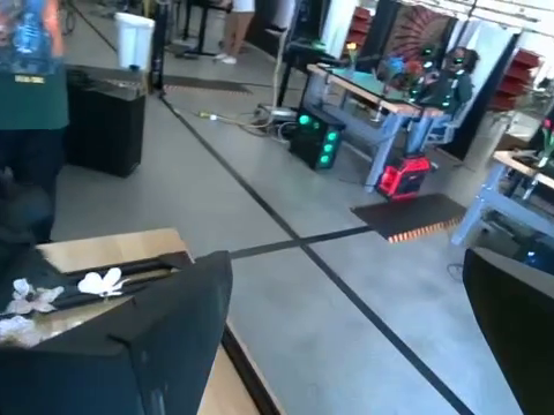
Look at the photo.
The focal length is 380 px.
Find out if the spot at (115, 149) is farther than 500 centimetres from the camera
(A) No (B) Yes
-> (A)
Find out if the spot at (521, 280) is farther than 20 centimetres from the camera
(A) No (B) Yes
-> (A)
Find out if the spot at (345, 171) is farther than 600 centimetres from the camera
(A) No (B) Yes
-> (A)
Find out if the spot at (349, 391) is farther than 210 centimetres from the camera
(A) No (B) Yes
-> (A)
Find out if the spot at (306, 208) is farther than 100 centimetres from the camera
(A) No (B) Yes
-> (B)
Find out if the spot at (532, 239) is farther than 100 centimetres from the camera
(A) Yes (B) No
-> (A)
